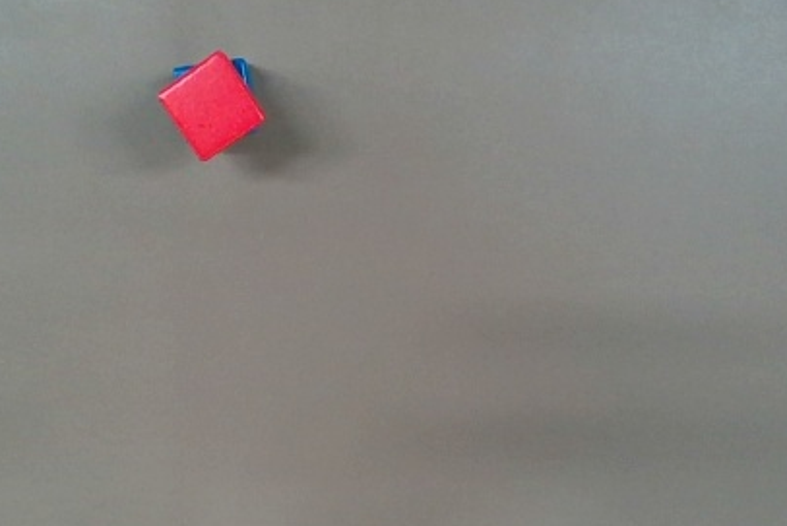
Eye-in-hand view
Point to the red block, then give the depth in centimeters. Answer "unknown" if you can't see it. (212,105), 46.6 cm
